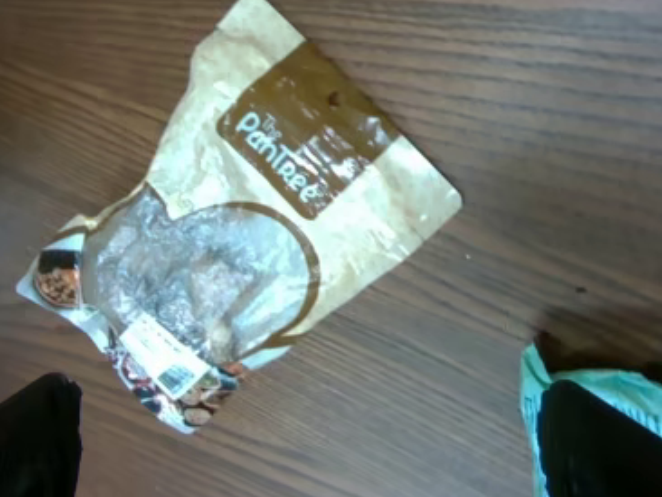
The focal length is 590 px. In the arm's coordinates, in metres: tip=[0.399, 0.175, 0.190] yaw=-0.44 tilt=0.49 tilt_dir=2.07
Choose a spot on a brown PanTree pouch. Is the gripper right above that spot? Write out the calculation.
Brown PanTree pouch: at (290, 197)
Going straight down, the gripper lands at: (492, 212)
Offset right in the image ≈ -0.096 m
Offset up in the image ≈ 0.002 m
Image right, in the arm's axes = (cos(yaw), sin(yaw)) = (cos(-0.44), sin(-0.44)) = (0.905, -0.426)
Image up, in the arm's axes = (-sin(yaw), cos(yaw)) = (0.426, 0.905)
Move = offset right × image right + offset up × image up = -0.096 × (0.905, -0.426) + 0.002 × (0.426, 0.905) = (-0.086, 0.043) m
Goal = tip + move = (0.399, 0.175) + (-0.086, 0.043) = (0.313, 0.218) m
Distance to move = √((-0.086)² + 0.043²) = 0.096 m
Lined up (within 0.02 m)? 0.096 ≥ 0.02, so no
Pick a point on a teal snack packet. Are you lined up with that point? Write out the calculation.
Teal snack packet: at (661, 405)
Going straight down, the gripper lands at: (492, 212)
Offset right in the image ≈ 0.071 m
Offset up in the image ≈ -0.063 m
Image right, in the arm's axes = (cos(yaw), sin(yaw)) = (cos(-0.44), sin(-0.44)) = (0.905, -0.426)
Image up, in the arm's axes = (-sin(yaw), cos(yaw)) = (0.426, 0.905)
Move = offset right × image right + offset up × image up = 0.071 × (0.905, -0.426) + (-0.063) × (0.426, 0.905) = (0.037, -0.087) m
Goal = tip + move = (0.399, 0.175) + (0.037, -0.087) = (0.436, 0.088) m
Distance to move = √(0.037² + (-0.087)²) = 0.095 m
Lined up (within 0.02 m)? 0.095 ≥ 0.02, so no
